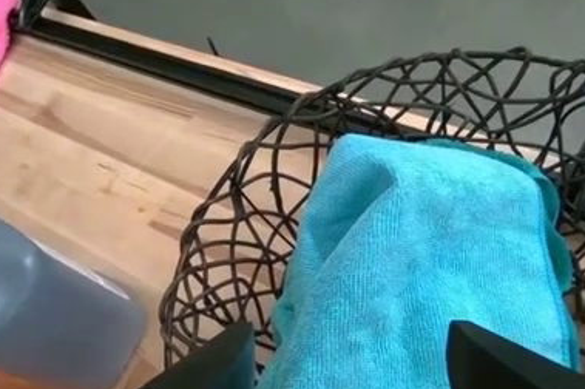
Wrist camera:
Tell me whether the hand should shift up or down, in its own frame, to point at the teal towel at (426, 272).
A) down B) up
A
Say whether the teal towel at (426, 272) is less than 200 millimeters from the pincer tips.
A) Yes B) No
A
